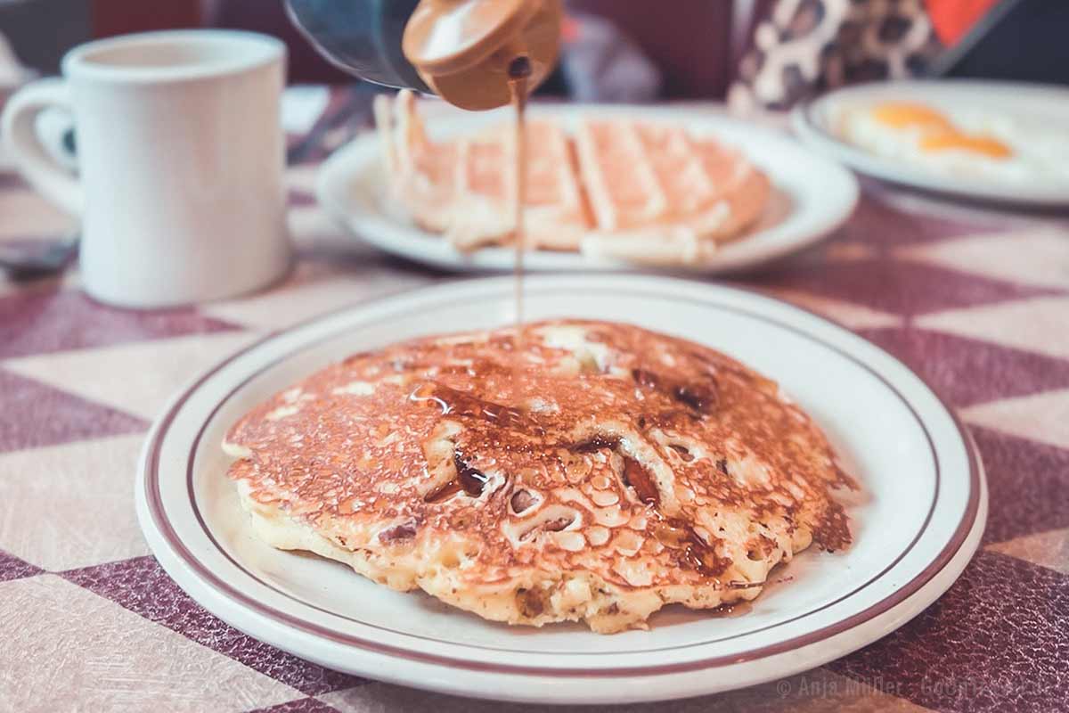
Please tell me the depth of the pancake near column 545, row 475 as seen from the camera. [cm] around 44.6 cm
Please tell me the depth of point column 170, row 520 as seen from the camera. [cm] around 44.7 cm
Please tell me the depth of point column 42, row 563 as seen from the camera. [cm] around 47.9 cm
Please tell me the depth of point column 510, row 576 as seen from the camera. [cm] around 42.0 cm
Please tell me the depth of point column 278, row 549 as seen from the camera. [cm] around 45.6 cm
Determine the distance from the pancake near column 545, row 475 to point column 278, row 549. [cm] around 8.2 cm
